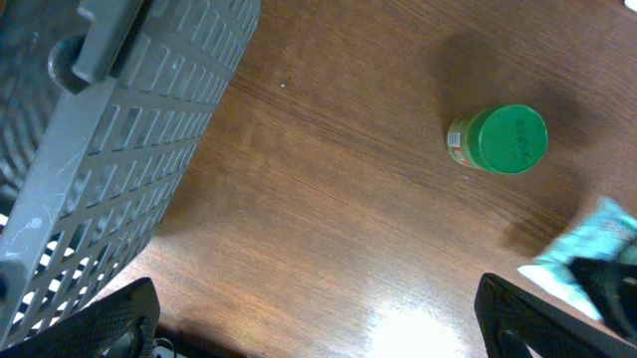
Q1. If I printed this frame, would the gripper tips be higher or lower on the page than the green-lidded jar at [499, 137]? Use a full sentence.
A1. In the frame, the gripper tips appear lower than the green-lidded jar at [499, 137].

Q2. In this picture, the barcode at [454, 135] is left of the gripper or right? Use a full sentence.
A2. The barcode at [454, 135] lies to the gripper's right.

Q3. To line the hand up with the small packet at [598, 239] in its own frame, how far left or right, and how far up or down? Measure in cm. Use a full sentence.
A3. The alignment correction needed for the small packet at [598, 239] in gripper coordinates is 31.8cm to the right and 14.9cm down.

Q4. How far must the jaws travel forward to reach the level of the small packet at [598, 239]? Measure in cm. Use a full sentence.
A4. Only counting the approach direction, the small packet at [598, 239] is forward of the fingertip plane by 22.8cm.

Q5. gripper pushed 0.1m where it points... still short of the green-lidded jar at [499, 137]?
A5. Yes.

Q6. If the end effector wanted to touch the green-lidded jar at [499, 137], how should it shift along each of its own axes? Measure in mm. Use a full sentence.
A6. In the end effector's own frame, reaching the green-lidded jar at [499, 137] takes a move of 169mm to the right, 26mm down and 220mm forward.

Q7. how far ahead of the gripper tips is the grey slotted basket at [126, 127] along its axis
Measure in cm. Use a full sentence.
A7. The grey slotted basket at [126, 127] lies ahead of the gripper tips, along the gripper axis, by 10.6cm.

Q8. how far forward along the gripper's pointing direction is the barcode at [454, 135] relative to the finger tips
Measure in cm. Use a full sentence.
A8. The gripper's remaining advance to be level with the barcode at [454, 135] is 27.5cm.

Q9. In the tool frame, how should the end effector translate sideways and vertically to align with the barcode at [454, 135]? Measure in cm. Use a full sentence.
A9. In gripper coordinates, pointing the fingers straight at the barcode at [454, 135] calls for a shift of 15.0cm to the right and 4.2cm down.

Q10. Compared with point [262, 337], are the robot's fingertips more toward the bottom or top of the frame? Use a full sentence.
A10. The robot's fingertips are nearer the top of the frame than point [262, 337].

